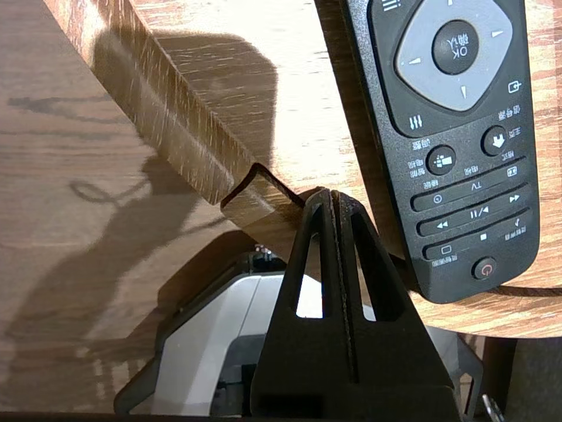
### Estimate, in the real 3D scene, the distance from the black remote near (x=454, y=146) to the round wooden bedside table near (x=290, y=117). Report lengths in cm.
Roughly 4.9cm.

### Let me know the depth of the black remote near (x=454, y=146). Report lengths in cm.
The depth is 10.5cm.

### From this vantage point, how far off is the round wooden bedside table near (x=290, y=117) (cm)?
It's about 11.7cm away.

### whether pixel (x=88, y=405) is farther from the viewer than pixel (x=160, y=123)
True or false?
true

### I'd like the distance from the camera to pixel (x=70, y=242). Report lengths in cm.
71.2cm from the camera.

### Could you estimate how far pixel (x=426, y=268) is from the camera (cm)?
I'd estimate 12.0cm.

### Measure pixel (x=88, y=405) to pixel (x=70, y=242), straight line. Report lengths in cm.
Approximately 36.8cm.

### Depth of pixel (x=414, y=136) from the viewer (cm)?
10.2cm from the camera.

